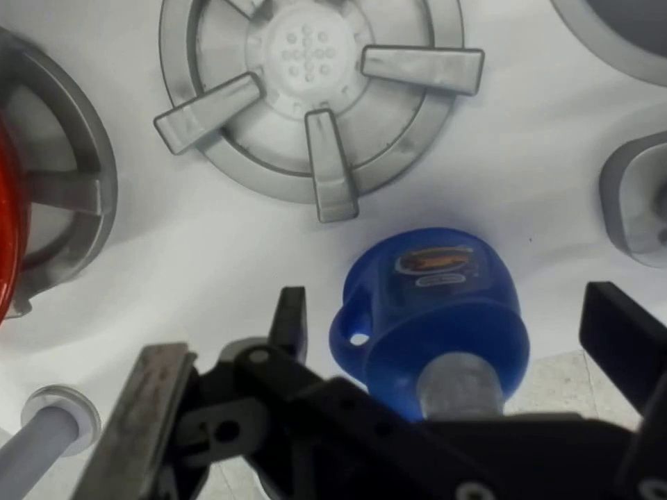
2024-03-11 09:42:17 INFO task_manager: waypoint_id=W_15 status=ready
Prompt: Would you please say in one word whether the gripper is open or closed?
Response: Open

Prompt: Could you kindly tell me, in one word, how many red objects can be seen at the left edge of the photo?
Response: One

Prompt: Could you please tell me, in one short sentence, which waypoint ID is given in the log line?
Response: The waypoint ID is W_15.

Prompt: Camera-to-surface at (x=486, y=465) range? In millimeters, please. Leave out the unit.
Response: 78

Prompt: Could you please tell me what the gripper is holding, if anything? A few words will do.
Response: Nothing appears to be held

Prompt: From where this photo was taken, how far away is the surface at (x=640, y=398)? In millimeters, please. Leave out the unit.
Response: 126

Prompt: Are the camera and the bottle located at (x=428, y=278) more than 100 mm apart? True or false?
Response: True

